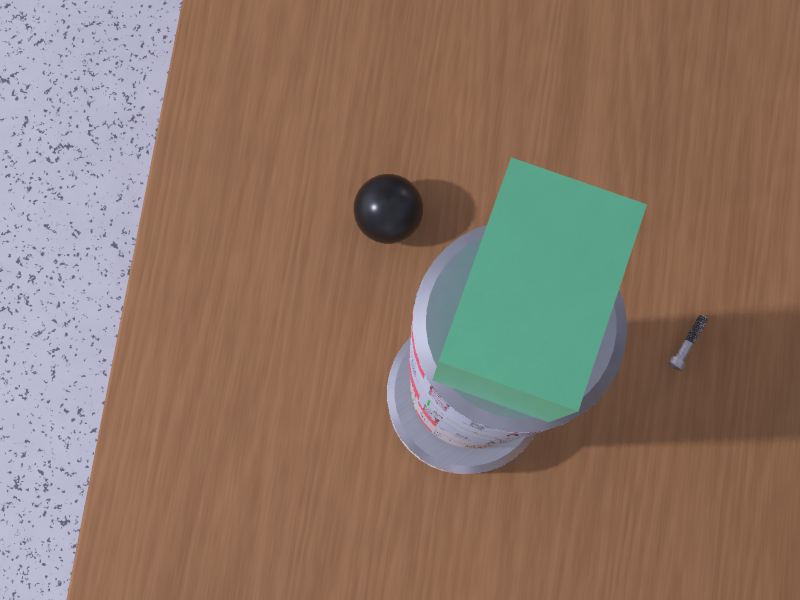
Operator: Which one is more distant from the lens: the block at (540, 293) or the bolt at (687, 344)?
(1) the bolt
(2) the block
Robot: 1
Operator: Say which is nearer to the lens: pixel (148, 85) or the ball at (388, 208).
(1) the ball at (388, 208)
(2) pixel (148, 85)
Robot: 1
Operator: Depth to pixel (517, 275), please.
(1) 27cm
(2) 63cm
(3) 41cm
(4) 96cm
Robot: 1
Operator: Check: pixel (611, 218) nearer than 20cm to camera?
(1) No
(2) Yes
Robot: 1
Operator: Give me the depth of pixel (709, 434).
(1) 13cm
(2) 6cm
(3) 28cm
(4) 59cm
Robot: 4
